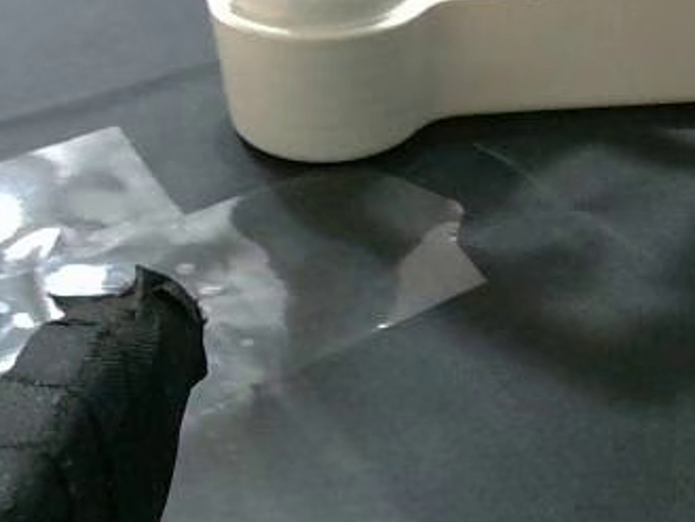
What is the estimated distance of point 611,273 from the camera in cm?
17.5

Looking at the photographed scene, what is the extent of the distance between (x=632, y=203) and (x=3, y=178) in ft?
0.487

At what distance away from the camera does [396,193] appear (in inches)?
7.89

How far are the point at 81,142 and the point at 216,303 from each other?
0.239 ft

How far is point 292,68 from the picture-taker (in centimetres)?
20.0

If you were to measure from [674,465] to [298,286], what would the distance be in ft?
0.258

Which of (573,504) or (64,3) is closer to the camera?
(573,504)

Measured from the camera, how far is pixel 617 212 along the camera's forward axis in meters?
0.190

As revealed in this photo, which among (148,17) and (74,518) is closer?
(74,518)

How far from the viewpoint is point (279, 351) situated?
163 mm

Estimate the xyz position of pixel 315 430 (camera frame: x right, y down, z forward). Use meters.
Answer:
(-0.006, 0.029, 0.149)

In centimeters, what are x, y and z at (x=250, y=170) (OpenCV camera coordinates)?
(-2.4, -2.2, 20.9)

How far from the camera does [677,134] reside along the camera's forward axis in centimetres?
21.4

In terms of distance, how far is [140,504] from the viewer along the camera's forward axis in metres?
0.084

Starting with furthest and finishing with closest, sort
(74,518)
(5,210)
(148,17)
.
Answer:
(148,17), (5,210), (74,518)

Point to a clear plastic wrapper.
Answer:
(172, 271)

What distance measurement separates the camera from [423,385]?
0.508 ft

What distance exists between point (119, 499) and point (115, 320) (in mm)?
17
